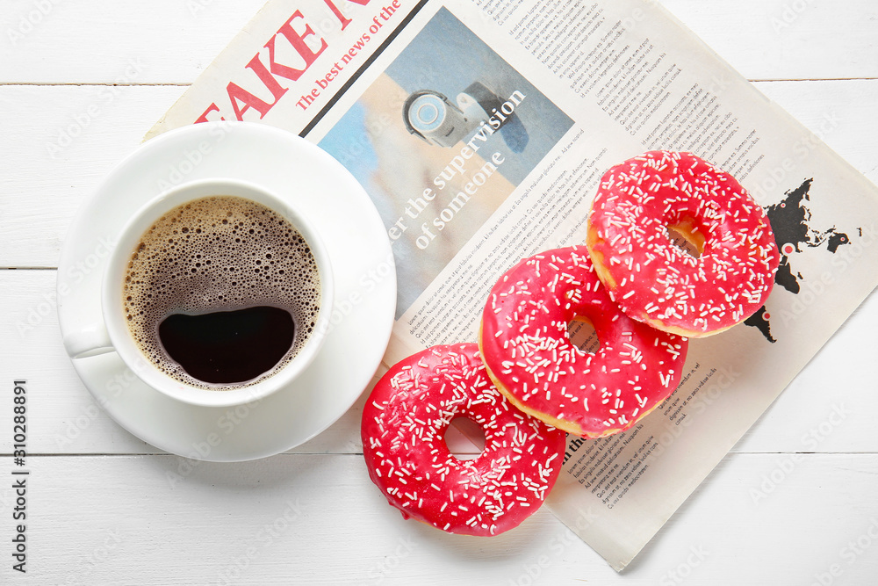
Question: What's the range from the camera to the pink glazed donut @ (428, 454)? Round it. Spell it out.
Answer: thirty-seven centimetres

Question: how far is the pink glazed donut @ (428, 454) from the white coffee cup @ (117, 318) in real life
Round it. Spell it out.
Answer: fifteen centimetres

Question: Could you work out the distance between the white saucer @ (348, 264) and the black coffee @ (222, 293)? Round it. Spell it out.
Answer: six centimetres

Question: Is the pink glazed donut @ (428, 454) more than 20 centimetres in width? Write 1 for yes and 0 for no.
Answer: 0

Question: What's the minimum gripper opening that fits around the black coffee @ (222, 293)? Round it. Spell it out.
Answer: eight centimetres

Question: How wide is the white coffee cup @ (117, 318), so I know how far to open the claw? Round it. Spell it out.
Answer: nine centimetres

